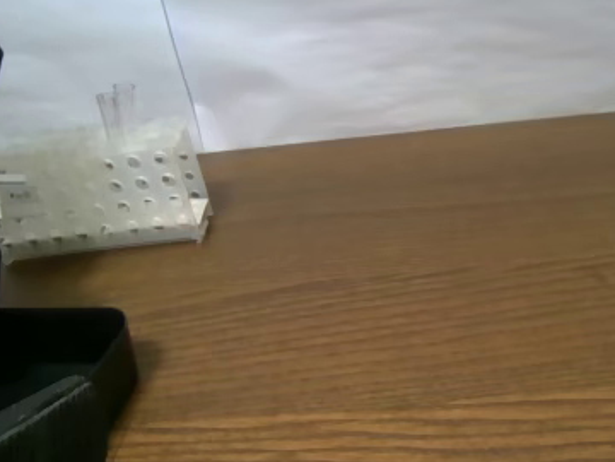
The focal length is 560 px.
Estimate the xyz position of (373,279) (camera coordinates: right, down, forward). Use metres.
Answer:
(0.049, 0.036, 0.405)

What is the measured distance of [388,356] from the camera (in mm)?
337

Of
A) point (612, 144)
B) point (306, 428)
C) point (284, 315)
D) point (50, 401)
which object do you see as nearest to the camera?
point (50, 401)

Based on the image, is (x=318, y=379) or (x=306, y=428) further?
(x=318, y=379)

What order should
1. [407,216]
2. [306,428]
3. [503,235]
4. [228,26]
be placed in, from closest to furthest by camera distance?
[306,428]
[503,235]
[407,216]
[228,26]

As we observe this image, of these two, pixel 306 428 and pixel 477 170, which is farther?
pixel 477 170

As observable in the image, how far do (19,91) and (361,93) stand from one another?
370 millimetres

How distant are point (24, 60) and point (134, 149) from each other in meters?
0.258

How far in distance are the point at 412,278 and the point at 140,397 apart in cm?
19.4

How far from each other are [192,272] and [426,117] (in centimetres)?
31.1

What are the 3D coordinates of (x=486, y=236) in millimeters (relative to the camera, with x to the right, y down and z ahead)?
(140, 5, 425)

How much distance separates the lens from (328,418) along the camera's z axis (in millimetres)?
307

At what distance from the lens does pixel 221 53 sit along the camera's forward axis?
0.599 m

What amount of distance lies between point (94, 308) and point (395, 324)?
18.7cm

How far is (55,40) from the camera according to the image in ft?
2.007

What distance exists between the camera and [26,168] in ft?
1.565

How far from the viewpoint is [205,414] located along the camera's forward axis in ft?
1.070

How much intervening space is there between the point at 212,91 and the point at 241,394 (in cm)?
38.2

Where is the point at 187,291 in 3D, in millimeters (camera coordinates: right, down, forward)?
(-89, 46, 434)

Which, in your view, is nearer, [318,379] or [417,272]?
[318,379]

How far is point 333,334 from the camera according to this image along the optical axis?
363 mm

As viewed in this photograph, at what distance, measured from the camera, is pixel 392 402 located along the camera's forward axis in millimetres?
307

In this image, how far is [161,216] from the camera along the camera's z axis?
1.596 ft
